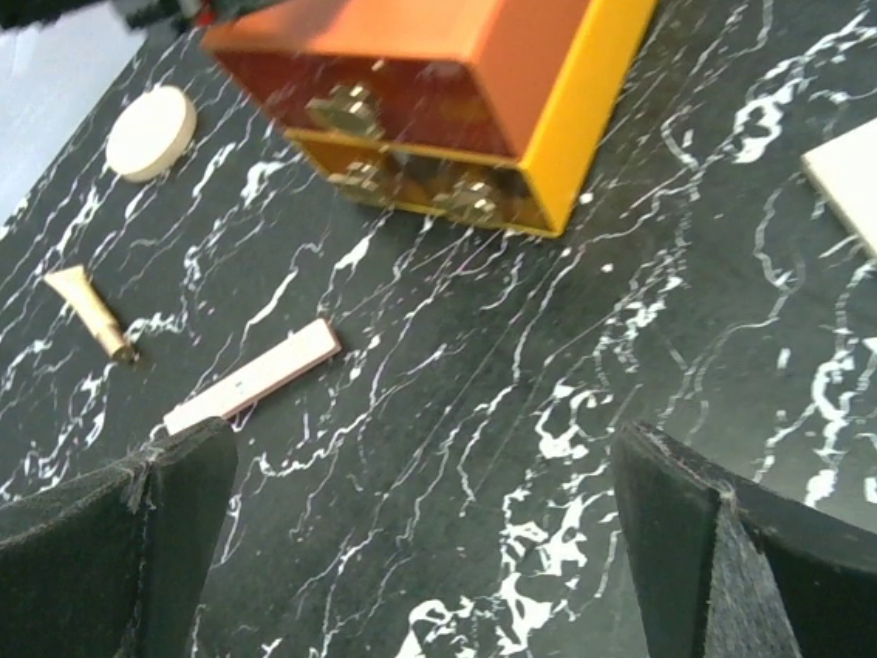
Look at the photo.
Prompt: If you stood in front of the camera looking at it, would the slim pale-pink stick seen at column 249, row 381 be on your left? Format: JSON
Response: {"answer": "no"}

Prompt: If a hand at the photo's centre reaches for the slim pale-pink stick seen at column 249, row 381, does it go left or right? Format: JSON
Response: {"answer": "left"}

